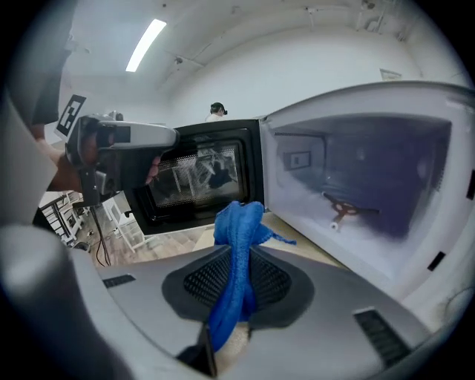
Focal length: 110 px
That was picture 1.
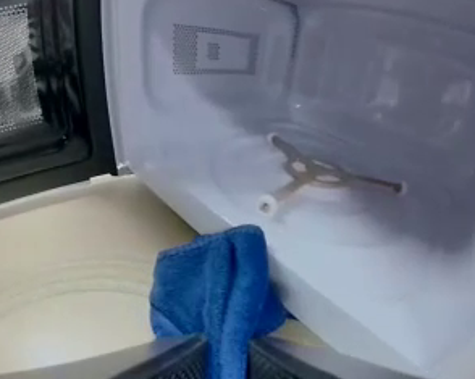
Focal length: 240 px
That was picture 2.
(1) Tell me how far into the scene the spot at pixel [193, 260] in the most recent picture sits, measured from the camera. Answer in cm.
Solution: roughly 12.0 centimetres
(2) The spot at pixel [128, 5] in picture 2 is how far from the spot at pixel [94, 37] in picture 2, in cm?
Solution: roughly 4.0 centimetres
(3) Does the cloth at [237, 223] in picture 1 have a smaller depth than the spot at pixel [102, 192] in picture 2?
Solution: yep
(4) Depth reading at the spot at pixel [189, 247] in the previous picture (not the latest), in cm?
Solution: roughly 120.2 centimetres
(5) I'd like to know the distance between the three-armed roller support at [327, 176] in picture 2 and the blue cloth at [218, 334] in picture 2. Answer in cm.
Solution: roughly 18.1 centimetres
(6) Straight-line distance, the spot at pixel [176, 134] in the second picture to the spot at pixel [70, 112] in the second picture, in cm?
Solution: roughly 11.0 centimetres
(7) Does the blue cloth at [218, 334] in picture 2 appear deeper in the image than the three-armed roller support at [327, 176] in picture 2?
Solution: nope
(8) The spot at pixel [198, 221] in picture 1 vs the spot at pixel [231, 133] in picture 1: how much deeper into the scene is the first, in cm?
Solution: roughly 4.8 centimetres
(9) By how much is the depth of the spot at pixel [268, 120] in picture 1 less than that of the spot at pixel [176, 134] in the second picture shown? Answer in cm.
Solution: 5.0 centimetres
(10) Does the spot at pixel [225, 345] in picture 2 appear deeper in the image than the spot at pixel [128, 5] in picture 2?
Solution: nope
